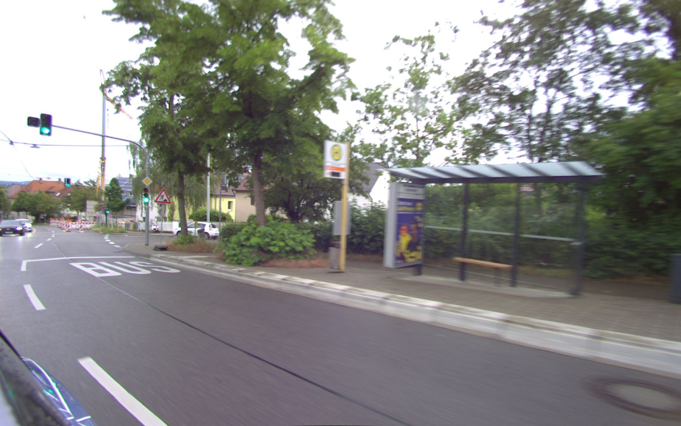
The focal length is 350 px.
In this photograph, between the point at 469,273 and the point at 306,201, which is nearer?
the point at 469,273

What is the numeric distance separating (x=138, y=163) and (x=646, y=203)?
41.8m

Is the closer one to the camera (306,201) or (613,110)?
(613,110)

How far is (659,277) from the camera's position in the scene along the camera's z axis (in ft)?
27.0

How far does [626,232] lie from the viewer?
857cm

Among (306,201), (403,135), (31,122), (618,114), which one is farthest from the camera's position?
(306,201)

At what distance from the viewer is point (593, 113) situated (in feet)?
32.7

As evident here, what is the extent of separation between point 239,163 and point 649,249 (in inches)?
476

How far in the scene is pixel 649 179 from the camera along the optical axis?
323 inches

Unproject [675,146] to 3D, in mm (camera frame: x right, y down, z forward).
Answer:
(7269, -1364, 7562)

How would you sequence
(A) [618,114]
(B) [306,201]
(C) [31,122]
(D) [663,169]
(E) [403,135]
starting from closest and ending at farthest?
1. (D) [663,169]
2. (A) [618,114]
3. (E) [403,135]
4. (C) [31,122]
5. (B) [306,201]

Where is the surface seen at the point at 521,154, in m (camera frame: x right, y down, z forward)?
(5.36, -1.59, 10.18)

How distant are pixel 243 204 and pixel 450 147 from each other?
26800 millimetres

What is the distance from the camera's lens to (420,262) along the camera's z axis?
30.4 ft

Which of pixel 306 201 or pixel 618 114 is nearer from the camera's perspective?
pixel 618 114

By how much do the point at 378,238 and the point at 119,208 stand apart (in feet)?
115

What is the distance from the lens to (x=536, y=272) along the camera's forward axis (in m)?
9.61

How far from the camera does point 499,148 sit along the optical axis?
10.4m

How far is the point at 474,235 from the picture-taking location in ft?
35.6

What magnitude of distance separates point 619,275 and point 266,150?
34.7 ft

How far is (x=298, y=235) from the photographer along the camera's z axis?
11.6 m

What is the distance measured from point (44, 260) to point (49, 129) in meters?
7.37

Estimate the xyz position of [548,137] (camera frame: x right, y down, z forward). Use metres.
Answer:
(6.32, -2.14, 10.49)
